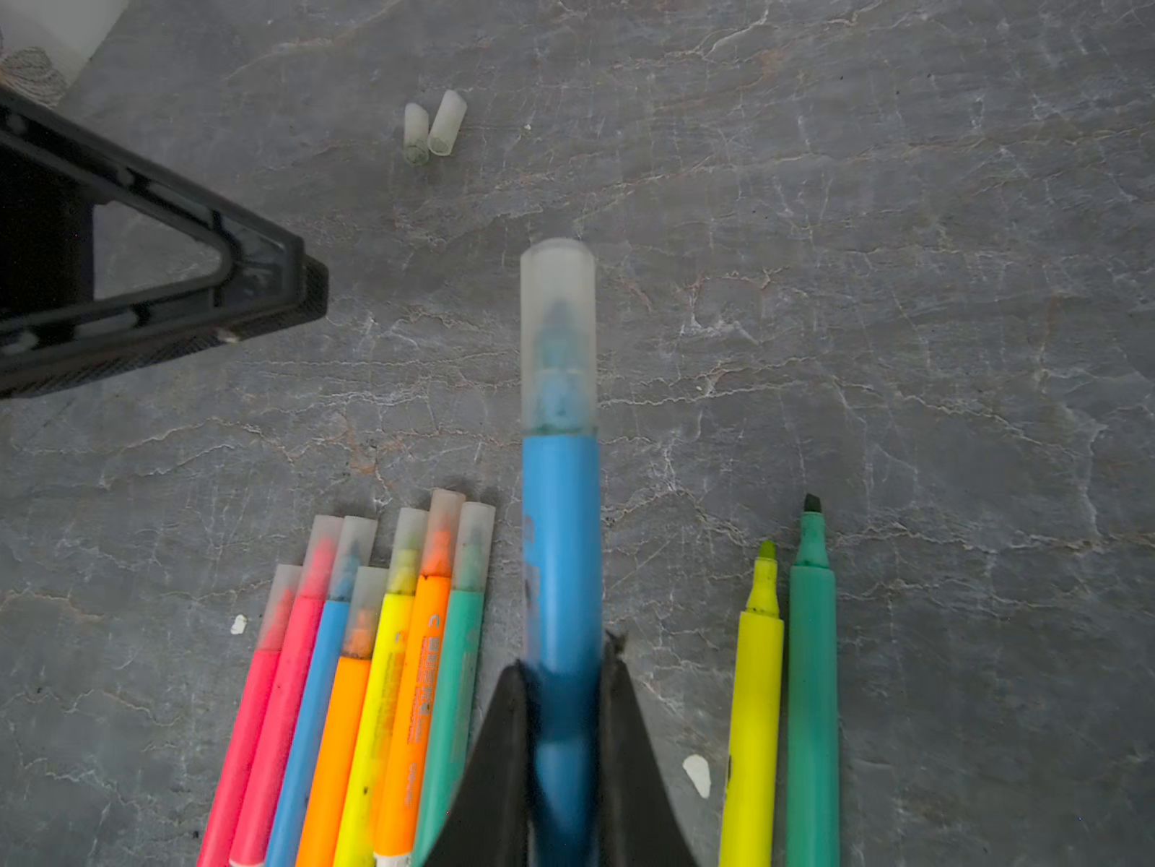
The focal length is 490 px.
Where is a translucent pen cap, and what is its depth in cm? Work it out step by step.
Position in the image: (554, 263)
Endpoints: (557, 239), (559, 433)
Span in the image = sqrt((559 - 557)^2 + (433 - 239)^2) = 194 px
True span ≈ 3.6 cm
Depth = focal length * true span / span in the image = 490 * 3.6 / 194 = 9.1 cm
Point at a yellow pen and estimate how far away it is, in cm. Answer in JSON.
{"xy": [752, 763], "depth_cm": 16.3}
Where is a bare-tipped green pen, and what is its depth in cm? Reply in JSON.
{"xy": [814, 760], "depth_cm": 15.9}
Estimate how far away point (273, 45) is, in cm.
41.1
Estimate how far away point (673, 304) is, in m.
0.24
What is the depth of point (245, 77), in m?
0.41
